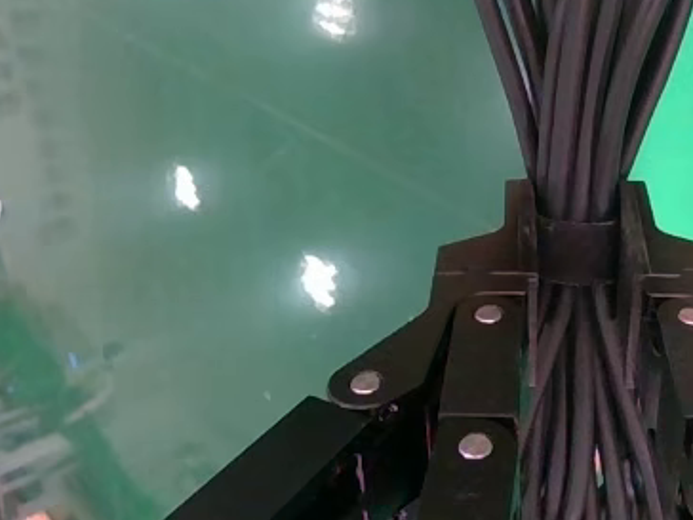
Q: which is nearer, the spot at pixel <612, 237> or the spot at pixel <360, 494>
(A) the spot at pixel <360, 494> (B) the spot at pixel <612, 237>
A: (A) the spot at pixel <360, 494>
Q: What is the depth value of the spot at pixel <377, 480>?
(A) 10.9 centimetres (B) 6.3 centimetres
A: (A) 10.9 centimetres
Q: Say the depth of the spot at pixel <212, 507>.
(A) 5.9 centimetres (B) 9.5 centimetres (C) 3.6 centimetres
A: (B) 9.5 centimetres
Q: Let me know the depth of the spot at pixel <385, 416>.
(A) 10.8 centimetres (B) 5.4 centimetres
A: (A) 10.8 centimetres
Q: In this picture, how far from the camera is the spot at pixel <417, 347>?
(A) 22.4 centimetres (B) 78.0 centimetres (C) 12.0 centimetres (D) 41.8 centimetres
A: (C) 12.0 centimetres
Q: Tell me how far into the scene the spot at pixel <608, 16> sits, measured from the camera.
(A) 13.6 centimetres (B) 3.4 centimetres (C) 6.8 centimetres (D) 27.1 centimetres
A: (A) 13.6 centimetres
